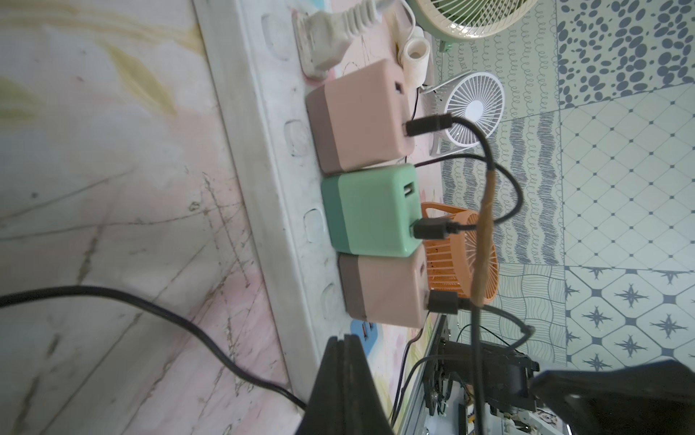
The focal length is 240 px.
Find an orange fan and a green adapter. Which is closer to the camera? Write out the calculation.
Orange fan: pixel (452, 252), depth ≈ 33.9 cm
Green adapter: pixel (370, 198), depth ≈ 11.9 cm
Depths: 11.9 < 33.9
Answer: green adapter
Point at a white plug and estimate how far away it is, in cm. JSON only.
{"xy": [327, 32], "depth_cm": 12.0}
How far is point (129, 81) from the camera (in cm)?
8.9
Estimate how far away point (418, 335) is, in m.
0.391
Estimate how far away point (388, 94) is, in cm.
10.5
